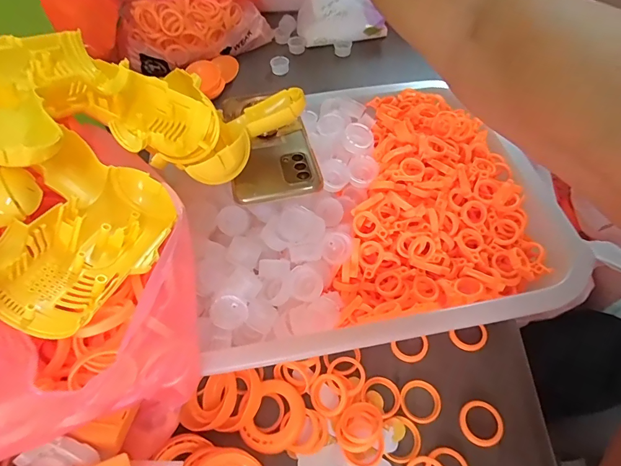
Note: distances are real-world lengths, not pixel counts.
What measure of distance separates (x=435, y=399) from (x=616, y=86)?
0.276 metres

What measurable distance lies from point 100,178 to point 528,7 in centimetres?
29.2

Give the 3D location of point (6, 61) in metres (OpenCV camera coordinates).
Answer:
(-0.220, -0.125, 0.283)

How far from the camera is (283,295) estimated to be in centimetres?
34.3

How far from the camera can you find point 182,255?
27.5 centimetres

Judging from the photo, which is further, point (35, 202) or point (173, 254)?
point (173, 254)

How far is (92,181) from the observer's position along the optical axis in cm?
27.6

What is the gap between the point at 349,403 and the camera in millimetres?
343

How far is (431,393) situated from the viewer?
0.353m

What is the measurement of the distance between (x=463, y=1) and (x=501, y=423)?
1.079 ft

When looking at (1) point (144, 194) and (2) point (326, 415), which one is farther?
(2) point (326, 415)

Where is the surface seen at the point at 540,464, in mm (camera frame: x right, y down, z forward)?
(188, 190, 320)

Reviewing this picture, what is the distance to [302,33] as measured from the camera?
692 millimetres

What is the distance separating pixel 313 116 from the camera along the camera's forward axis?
1.381 ft

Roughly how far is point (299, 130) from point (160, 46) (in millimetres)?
352

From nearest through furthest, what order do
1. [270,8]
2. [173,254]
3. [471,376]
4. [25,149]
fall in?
[25,149] < [173,254] < [471,376] < [270,8]

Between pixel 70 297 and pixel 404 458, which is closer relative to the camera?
pixel 70 297

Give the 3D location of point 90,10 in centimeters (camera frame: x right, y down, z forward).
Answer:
(-27.6, -27.9, 49.0)

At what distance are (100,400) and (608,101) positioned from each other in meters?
0.305

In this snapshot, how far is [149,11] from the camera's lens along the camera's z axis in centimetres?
56.0

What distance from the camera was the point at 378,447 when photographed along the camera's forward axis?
32.6 centimetres

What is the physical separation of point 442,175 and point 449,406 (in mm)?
208

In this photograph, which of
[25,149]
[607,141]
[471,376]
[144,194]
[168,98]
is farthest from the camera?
[471,376]
